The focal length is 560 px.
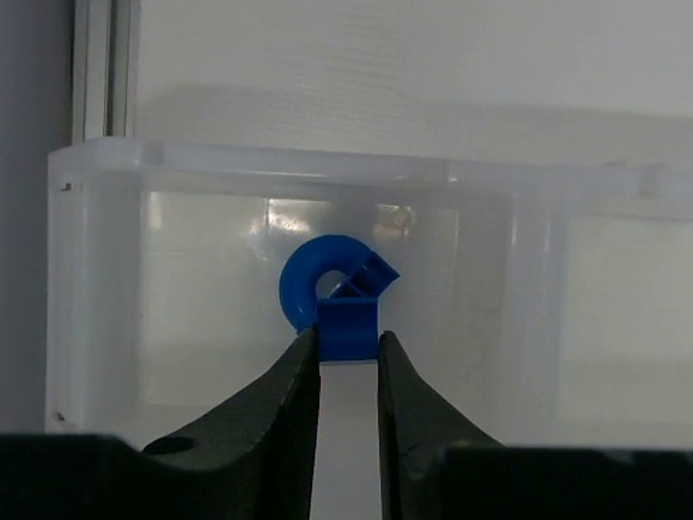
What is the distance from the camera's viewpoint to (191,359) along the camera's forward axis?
255 millimetres

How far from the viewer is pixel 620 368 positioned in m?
0.258

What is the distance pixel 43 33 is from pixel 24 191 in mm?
70

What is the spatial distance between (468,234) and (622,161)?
7.9 centimetres

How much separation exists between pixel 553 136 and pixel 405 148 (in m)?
0.068

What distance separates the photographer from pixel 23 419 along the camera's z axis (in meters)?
0.254

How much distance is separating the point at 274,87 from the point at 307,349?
0.159 metres

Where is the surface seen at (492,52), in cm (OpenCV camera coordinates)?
(6.6, -9.4, 24.9)

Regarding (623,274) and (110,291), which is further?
(623,274)

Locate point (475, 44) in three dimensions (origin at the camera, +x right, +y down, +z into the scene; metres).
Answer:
(0.058, -0.096, 0.249)

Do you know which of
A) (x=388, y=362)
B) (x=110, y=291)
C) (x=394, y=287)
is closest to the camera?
(x=388, y=362)

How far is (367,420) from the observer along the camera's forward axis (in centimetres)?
25.6

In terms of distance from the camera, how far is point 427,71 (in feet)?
0.820

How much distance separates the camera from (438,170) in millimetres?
177

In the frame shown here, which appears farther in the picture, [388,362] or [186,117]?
[186,117]

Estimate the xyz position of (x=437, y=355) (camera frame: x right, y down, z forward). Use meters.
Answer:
(0.042, 0.044, 0.255)

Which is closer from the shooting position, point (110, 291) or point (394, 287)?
point (110, 291)

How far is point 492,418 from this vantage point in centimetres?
25.8

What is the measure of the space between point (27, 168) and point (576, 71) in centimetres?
24.7

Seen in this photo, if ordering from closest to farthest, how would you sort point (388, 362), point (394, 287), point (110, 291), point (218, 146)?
1. point (388, 362)
2. point (218, 146)
3. point (110, 291)
4. point (394, 287)

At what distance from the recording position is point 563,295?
0.839ft

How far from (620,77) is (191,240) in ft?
0.683

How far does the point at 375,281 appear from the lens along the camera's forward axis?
235 mm
